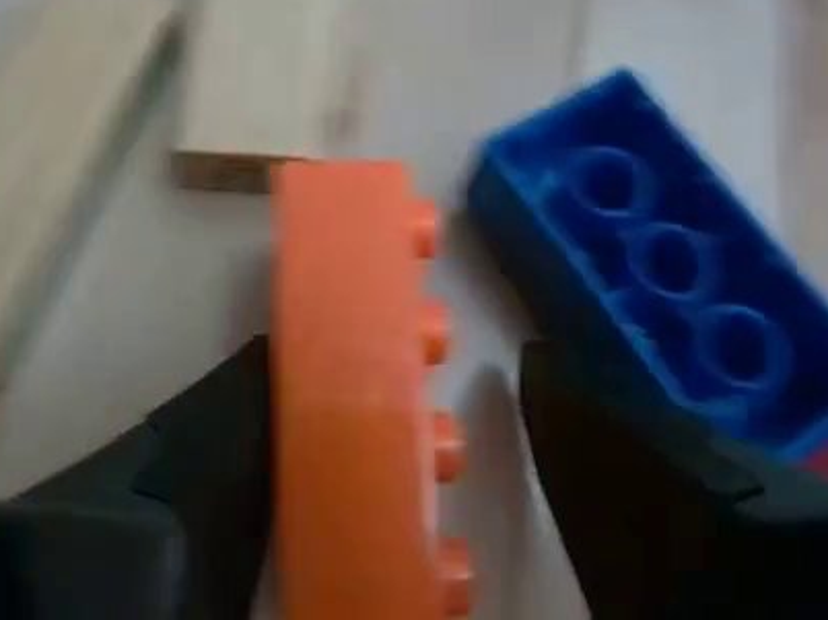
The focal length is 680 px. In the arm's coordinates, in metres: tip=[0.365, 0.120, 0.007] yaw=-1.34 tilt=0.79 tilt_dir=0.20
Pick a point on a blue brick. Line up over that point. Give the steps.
Blue brick: at (676, 291)
Spot straight below the gripper: (415, 371)
Gap right in the picture ≈ 0.041 m
Gap up in the picture ≈ 0.011 m
Picture right, in the arm's axes = (cos(yaw), sin(yaw)) = (cos(-1.34), sin(-1.34)) = (0.229, -0.973)
Picture up, in the arm's axes = (-sin(yaw), cos(yaw)) = (0.973, 0.229)
Move = gap right · picture right + gap up · picture up = 0.041 · (0.229, -0.973) + 0.011 · (0.973, 0.229) = (0.020, -0.037) m
Goal = tip + move = (0.365, 0.120) + (0.020, -0.037) = (0.385, 0.083) m
Distance to move = √(0.020² + (-0.037)²) = 0.042 m
Lined up before moving (within 0.02 m)? 0.042 ≥ 0.02, so no
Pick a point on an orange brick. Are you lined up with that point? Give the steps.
Orange brick: at (359, 392)
Spot straight below the gripper: (415, 371)
Gap right in the picture ≈ -0.010 m
Gap up in the picture ≈ -0.009 m
Picture right, in the arm's axes = (cos(yaw), sin(yaw)) = (cos(-1.34), sin(-1.34)) = (0.229, -0.973)
Picture up, in the arm's axes = (-sin(yaw), cos(yaw)) = (0.973, 0.229)
Move = gap right · picture right + gap up · picture up = -0.010 · (0.229, -0.973) + (-0.009) · (0.973, 0.229) = (-0.011, 0.008) m
Goal = tip + move = (0.365, 0.120) + (-0.011, 0.008) = (0.354, 0.128) m
Distance to move = √((-0.011)² + 0.008²) = 0.014 m
Lined up (within 0.02 m)? 0.014 < 0.02, so yes
